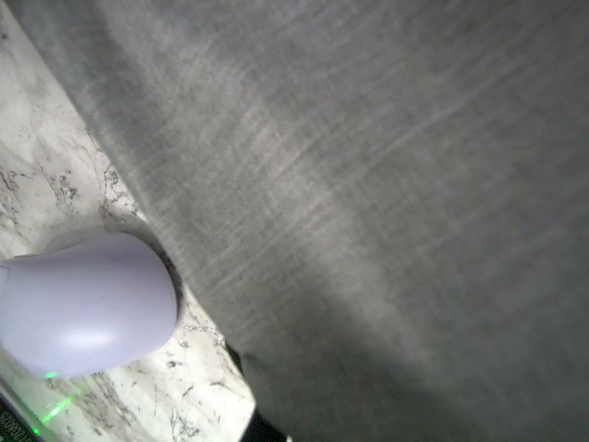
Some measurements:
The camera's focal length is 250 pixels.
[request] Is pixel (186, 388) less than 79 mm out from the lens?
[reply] no
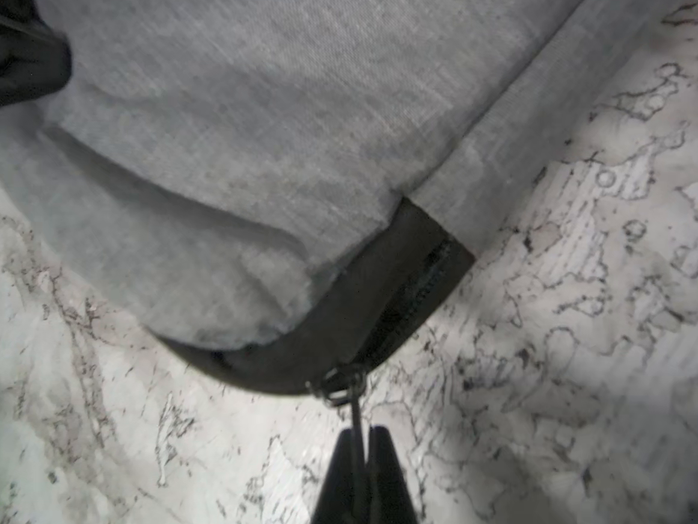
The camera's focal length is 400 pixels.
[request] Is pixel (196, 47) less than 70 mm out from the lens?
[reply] no
